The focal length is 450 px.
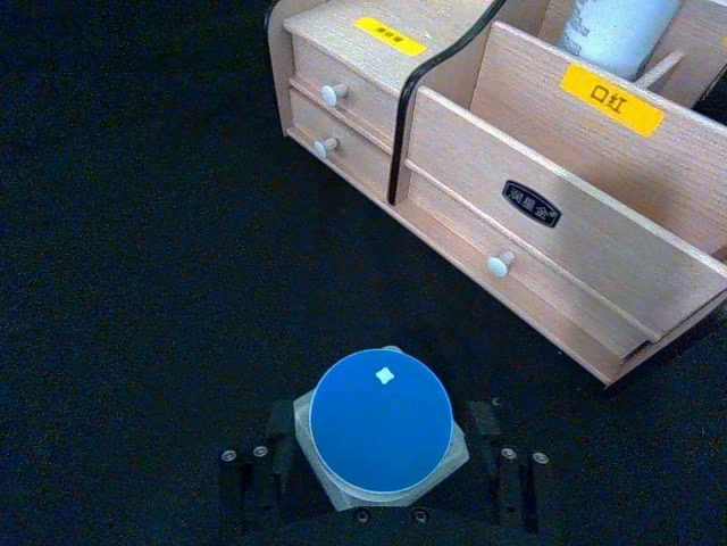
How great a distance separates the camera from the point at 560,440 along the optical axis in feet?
0.714

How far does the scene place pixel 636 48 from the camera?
21.1 cm

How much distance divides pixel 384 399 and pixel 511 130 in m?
0.181

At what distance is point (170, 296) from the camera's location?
0.845 feet

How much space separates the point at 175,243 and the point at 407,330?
0.153 metres

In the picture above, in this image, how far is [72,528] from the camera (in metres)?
0.194

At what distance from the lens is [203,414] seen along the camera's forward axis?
0.726 ft

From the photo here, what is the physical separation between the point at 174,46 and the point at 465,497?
1.395ft

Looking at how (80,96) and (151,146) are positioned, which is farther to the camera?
(80,96)

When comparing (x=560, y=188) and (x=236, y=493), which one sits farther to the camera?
(x=560, y=188)

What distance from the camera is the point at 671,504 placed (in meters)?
0.203

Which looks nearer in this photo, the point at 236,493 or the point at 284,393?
the point at 236,493

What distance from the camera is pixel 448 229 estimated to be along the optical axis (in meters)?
0.279

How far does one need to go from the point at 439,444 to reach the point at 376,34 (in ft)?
0.756

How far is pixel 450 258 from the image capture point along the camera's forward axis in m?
0.270

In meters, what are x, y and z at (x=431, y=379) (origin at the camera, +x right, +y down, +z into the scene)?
(0.027, 0.041, 0.173)

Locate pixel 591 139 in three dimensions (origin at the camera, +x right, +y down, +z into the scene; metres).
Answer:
(0.119, -0.069, 0.230)

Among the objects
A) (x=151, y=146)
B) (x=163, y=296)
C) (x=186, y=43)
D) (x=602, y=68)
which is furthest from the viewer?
(x=186, y=43)

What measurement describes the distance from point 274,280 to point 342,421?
12.0cm

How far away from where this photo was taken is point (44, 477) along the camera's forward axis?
20.5 centimetres

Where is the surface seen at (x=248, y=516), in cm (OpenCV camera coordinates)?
(-2.9, 6.4, 11.6)

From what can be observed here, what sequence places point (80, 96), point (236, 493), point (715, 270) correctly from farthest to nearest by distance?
point (80, 96) > point (715, 270) > point (236, 493)

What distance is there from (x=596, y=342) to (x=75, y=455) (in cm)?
26.6
